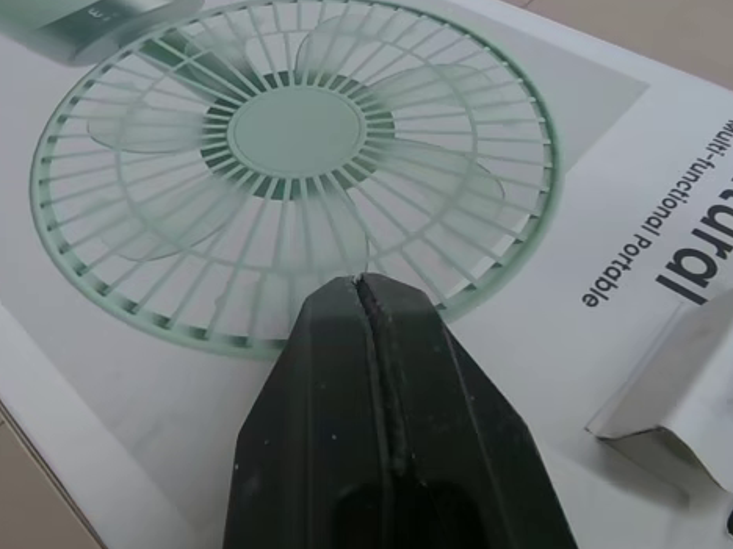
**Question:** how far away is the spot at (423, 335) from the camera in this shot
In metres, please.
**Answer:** approx. 0.082 m

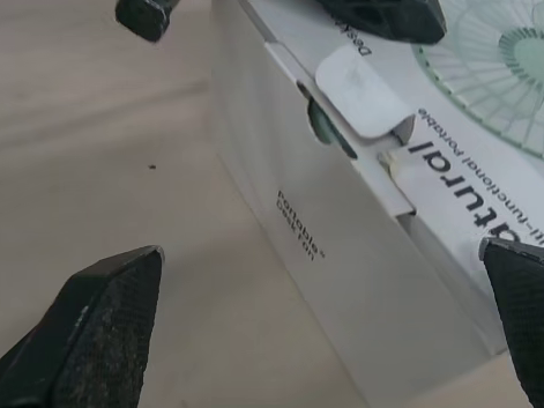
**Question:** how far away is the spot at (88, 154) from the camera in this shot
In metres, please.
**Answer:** approx. 0.199 m

